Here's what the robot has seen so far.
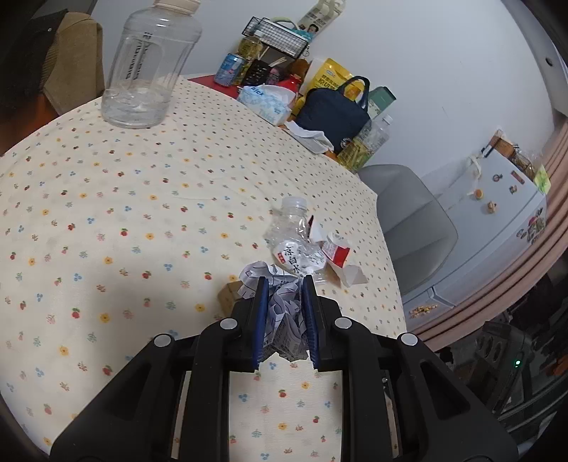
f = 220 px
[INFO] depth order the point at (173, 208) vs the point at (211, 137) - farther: The point at (211, 137)
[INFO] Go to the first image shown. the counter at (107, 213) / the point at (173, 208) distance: 7.4 cm
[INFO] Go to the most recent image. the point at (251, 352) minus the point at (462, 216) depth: -85.5 cm
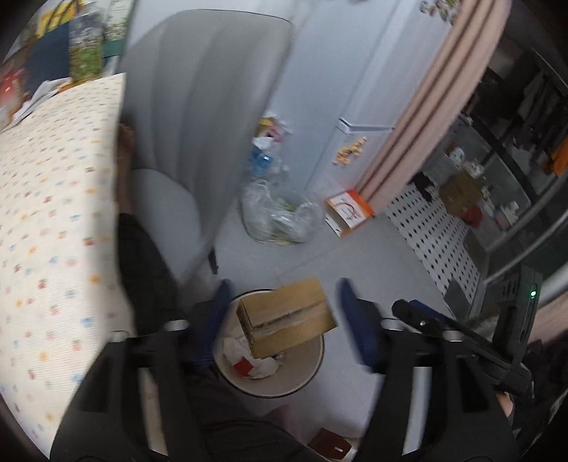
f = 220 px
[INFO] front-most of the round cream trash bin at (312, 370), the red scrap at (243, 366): The round cream trash bin
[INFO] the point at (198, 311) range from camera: 8.4 cm
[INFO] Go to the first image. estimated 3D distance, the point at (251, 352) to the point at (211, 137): 35.4 cm
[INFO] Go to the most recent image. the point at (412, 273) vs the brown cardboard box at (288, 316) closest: The brown cardboard box at (288, 316)
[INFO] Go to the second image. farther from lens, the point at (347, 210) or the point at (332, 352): The point at (347, 210)
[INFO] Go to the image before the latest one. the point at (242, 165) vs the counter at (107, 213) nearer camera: The counter at (107, 213)
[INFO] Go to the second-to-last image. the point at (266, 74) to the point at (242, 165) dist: 62.0 cm
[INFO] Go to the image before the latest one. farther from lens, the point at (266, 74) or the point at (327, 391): The point at (266, 74)
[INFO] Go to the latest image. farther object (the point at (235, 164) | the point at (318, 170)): The point at (318, 170)
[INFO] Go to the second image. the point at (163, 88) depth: 38.9 cm
